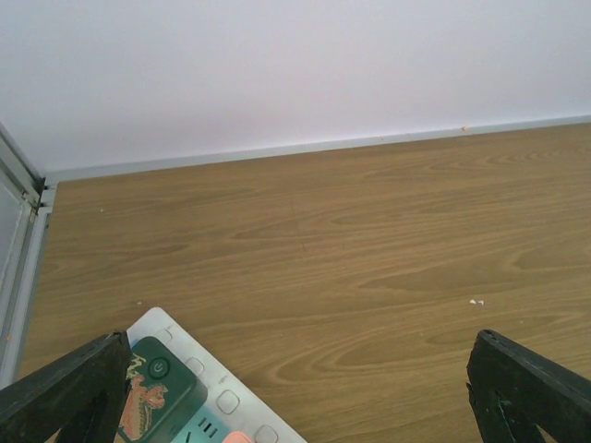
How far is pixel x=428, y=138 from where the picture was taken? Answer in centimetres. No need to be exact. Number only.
56

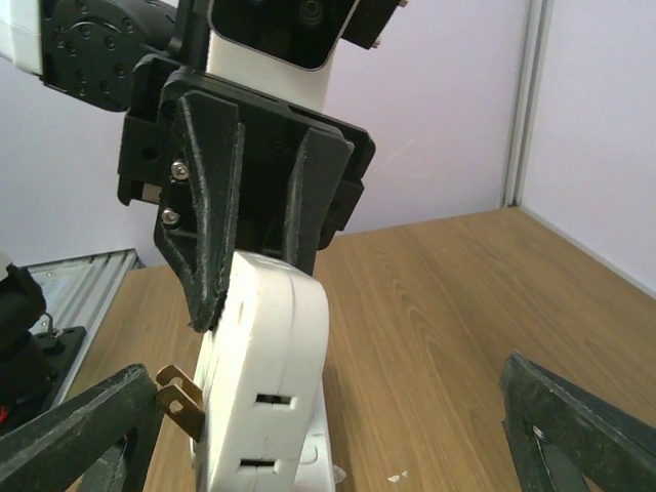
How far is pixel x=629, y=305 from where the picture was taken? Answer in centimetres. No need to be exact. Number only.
48

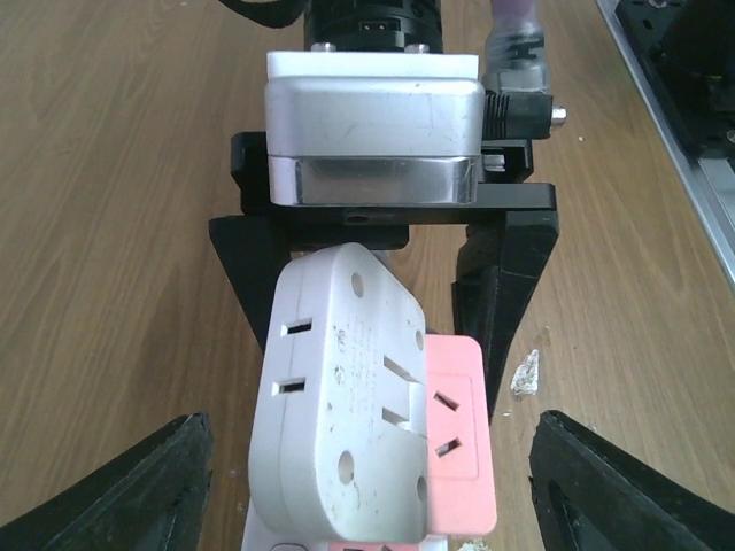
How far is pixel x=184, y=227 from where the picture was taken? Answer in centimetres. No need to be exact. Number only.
28

